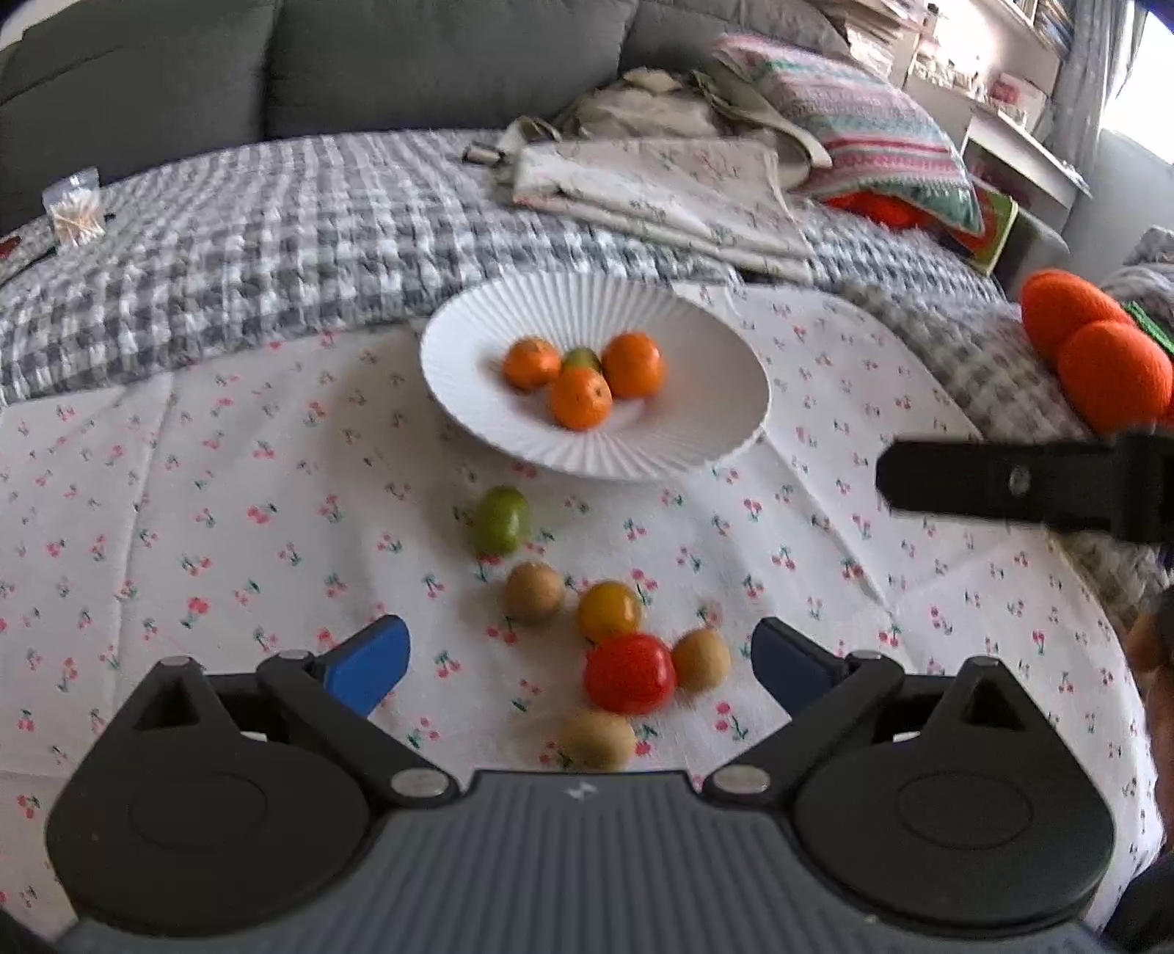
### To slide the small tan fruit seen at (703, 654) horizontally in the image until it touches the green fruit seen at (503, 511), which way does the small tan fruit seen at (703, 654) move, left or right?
left

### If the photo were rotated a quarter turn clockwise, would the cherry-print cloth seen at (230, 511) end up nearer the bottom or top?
top

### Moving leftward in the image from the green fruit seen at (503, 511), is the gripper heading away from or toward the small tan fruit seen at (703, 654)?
away from

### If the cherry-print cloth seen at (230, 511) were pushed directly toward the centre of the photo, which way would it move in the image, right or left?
right

